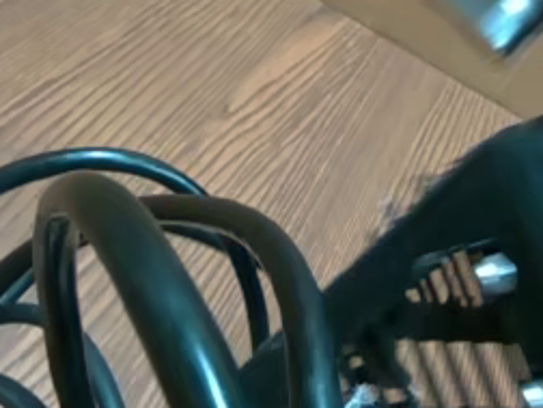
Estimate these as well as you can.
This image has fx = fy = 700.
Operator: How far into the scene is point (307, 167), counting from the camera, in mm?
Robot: 600
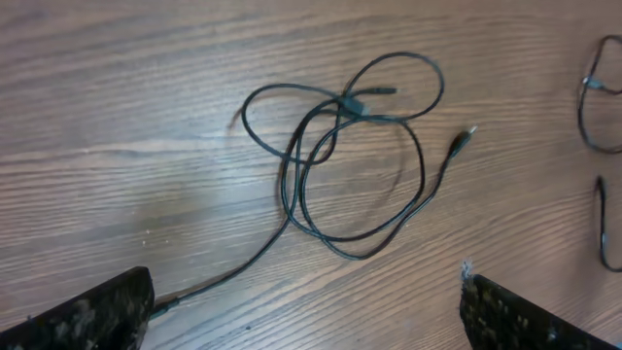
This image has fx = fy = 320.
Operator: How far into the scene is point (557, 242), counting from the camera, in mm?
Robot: 483
